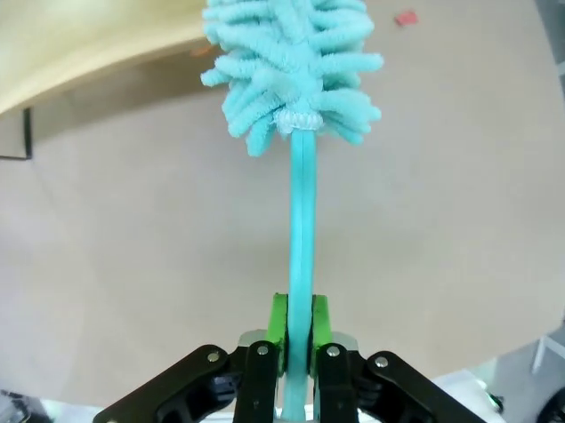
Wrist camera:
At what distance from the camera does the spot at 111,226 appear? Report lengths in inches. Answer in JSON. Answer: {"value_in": 14.9}
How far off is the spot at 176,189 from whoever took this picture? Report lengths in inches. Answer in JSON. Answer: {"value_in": 14.4}
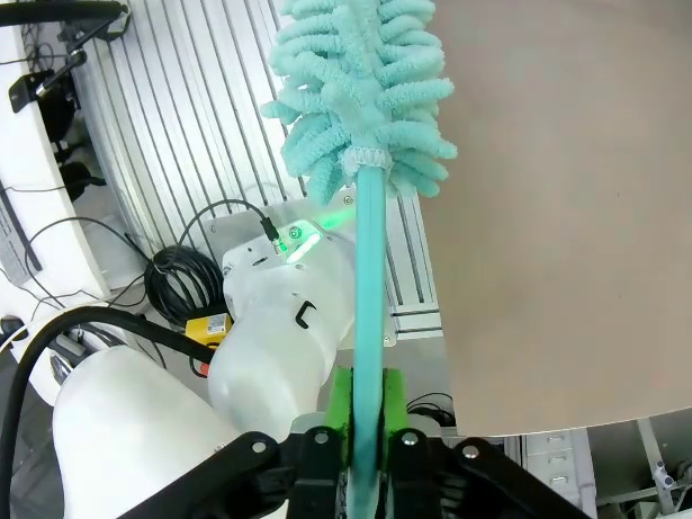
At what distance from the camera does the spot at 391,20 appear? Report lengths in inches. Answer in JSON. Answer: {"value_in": 5.5}
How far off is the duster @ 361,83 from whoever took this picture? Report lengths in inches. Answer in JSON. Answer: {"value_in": 5.3}
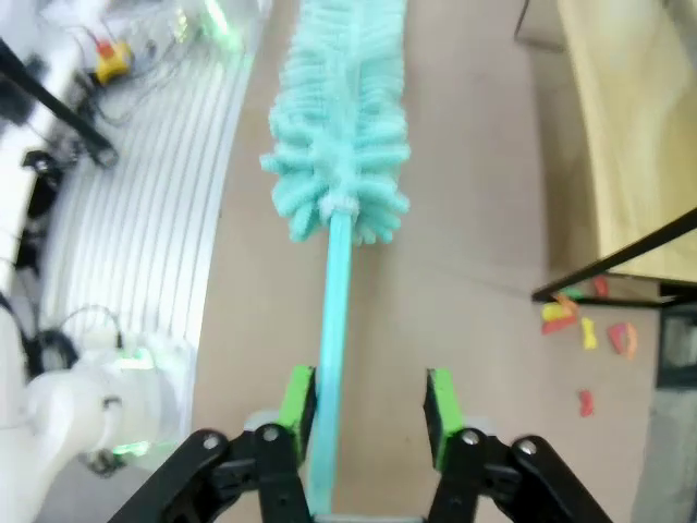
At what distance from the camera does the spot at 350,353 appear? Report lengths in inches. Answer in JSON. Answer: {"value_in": 17.7}
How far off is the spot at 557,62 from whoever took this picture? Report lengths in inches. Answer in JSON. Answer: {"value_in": 17.4}
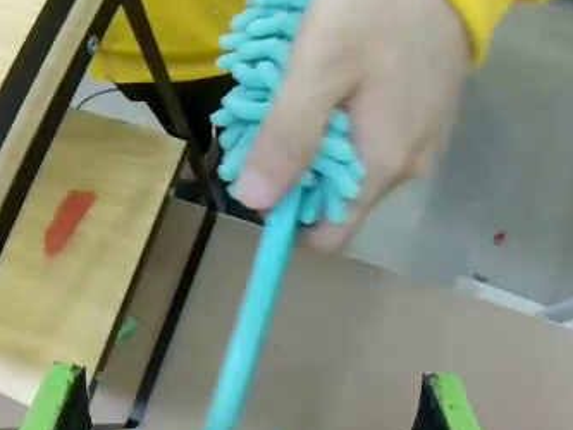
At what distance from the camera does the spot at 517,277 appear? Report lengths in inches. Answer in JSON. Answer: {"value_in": 49.2}
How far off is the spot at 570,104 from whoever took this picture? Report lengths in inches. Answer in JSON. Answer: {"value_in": 52.5}
